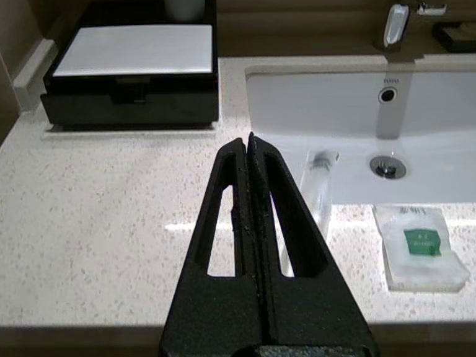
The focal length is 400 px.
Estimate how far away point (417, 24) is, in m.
0.697
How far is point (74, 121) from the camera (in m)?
0.505
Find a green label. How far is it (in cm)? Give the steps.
Pixel: (419, 246)
Edges: (406, 242), (440, 242)
Size in pixels = 440 - 406 = 34 px
Physical size ≈ 2.9 cm
Distance from the camera = focal length · physical size / size in pixels = 400 · 2.9 / 34 = 34.1 cm
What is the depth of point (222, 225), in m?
0.405
